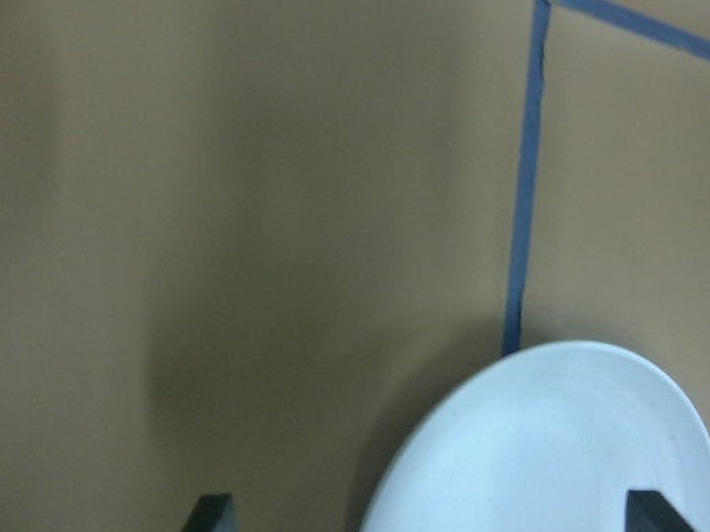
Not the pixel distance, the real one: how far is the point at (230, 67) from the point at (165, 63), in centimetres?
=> 2.1
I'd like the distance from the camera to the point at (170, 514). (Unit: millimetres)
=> 222
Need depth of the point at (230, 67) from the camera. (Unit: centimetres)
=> 22.3
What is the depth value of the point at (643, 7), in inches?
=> 11.7
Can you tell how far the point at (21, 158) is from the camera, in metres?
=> 0.199
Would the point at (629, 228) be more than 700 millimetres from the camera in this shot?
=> No.
